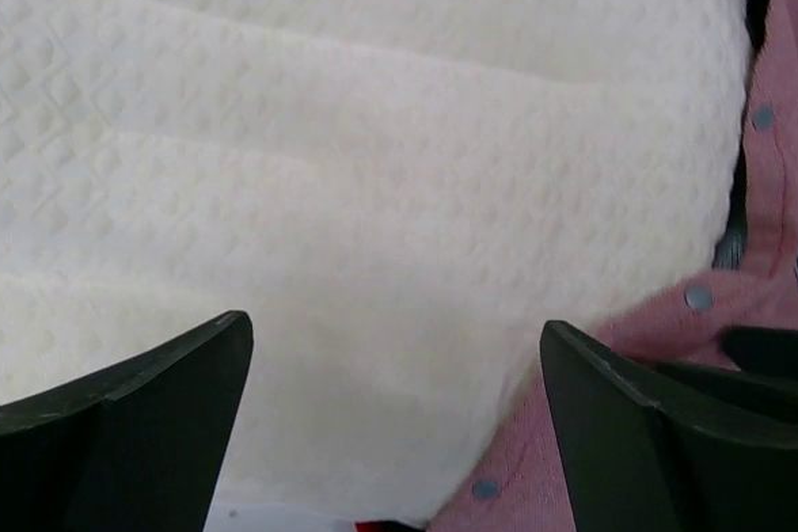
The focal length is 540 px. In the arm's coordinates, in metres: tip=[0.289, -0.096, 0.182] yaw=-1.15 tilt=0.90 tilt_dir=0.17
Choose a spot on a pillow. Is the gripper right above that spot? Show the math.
Pillow: pixel (405, 149)
Where the gripper would land: (344, 305)
Offset right in the picture ≈ 0.026 m
Offset up in the picture ≈ 0.067 m
Picture right, in the arm's axes = (cos(yaw), sin(yaw)) = (cos(-1.15), sin(-1.15)) = (0.408, -0.913)
Picture up, in the arm's axes = (-sin(yaw), cos(yaw)) = (0.913, 0.408)
Move = offset right × picture right + offset up × picture up = 0.026 × (0.408, -0.913) + 0.067 × (0.913, 0.408) = (0.072, 0.004) m
Target = tip + move = (0.289, -0.096) + (0.072, 0.004) = (0.361, -0.092) m
Distance to move = √(0.072² + 0.004²) = 0.072 m
Lined up (within 0.02 m)? 0.072 ≥ 0.02, so no
